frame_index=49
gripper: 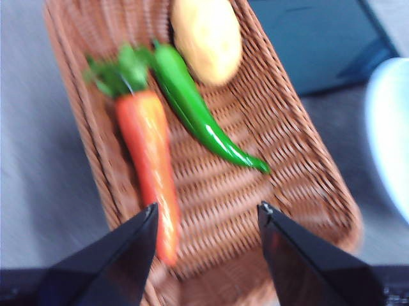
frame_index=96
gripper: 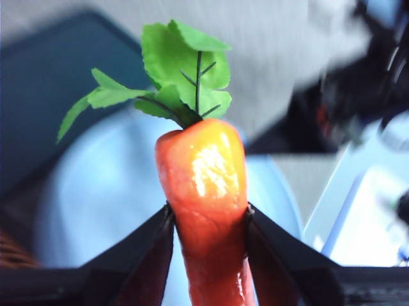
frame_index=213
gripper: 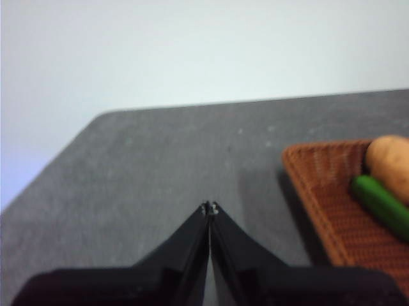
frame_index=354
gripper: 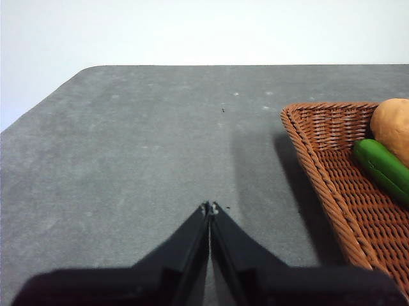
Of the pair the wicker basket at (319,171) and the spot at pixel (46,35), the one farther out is the spot at pixel (46,35).
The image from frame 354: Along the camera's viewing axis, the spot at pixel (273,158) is thirty-eight centimetres out.
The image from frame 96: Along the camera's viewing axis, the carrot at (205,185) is eleven centimetres out.
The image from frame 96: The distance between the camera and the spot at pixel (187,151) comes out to eleven centimetres.
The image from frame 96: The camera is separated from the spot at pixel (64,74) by thirty-six centimetres.
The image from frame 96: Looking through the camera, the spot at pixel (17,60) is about thirty-five centimetres away.
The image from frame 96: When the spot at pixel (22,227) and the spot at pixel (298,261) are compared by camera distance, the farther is the spot at pixel (22,227).
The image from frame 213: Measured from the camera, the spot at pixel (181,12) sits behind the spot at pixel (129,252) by thirty-five centimetres.
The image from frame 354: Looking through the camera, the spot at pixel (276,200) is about thirty-one centimetres away.
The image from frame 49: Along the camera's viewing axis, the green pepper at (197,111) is twenty-seven centimetres out.
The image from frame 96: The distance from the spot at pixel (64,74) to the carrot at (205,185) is thirty-two centimetres.
